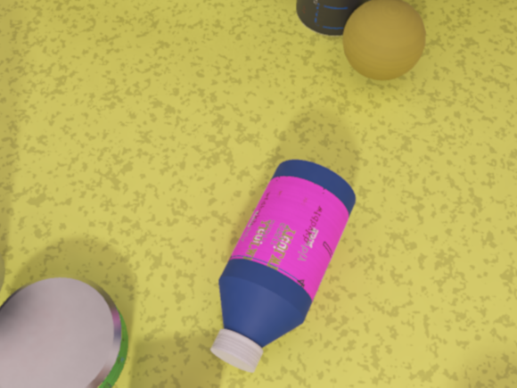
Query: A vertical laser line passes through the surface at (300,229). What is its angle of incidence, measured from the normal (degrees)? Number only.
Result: 12
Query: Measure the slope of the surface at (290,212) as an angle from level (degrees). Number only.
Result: 8
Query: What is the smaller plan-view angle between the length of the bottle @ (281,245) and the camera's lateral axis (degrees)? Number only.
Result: 65
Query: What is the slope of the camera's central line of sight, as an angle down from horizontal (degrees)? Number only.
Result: 63
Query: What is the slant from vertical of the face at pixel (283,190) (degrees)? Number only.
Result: 59
